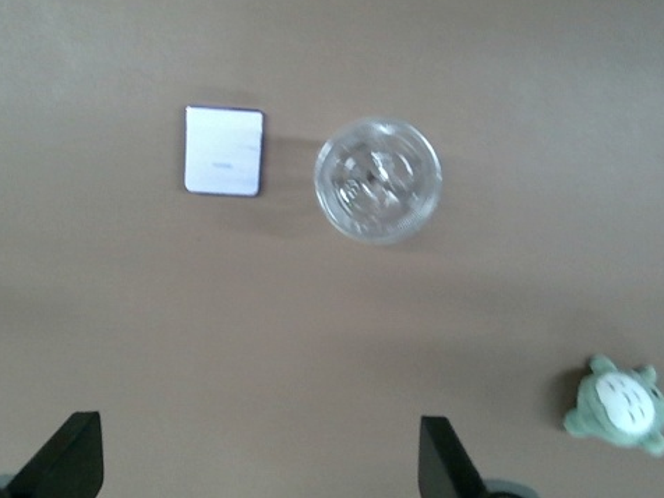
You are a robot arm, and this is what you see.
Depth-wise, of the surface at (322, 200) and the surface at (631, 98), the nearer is the surface at (322, 200).
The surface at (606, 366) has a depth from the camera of 62.2 cm.
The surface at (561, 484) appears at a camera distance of 66.4 cm.
